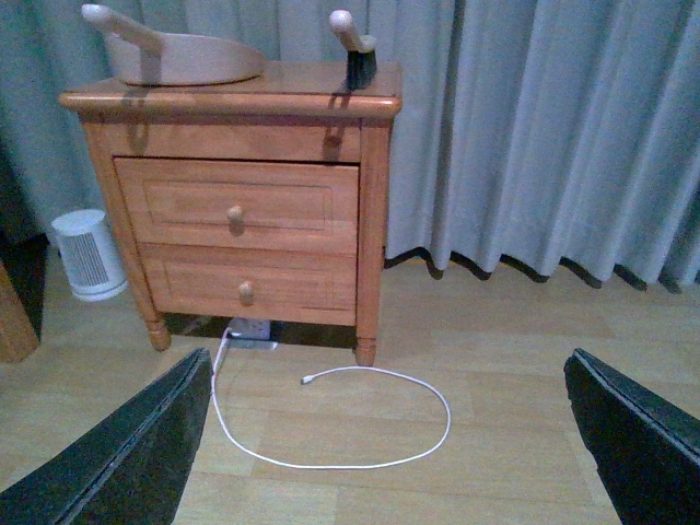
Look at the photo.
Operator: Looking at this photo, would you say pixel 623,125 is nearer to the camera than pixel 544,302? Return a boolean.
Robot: True
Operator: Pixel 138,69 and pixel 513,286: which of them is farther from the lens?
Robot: Pixel 513,286.
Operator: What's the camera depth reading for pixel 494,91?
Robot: 88.6 centimeters.
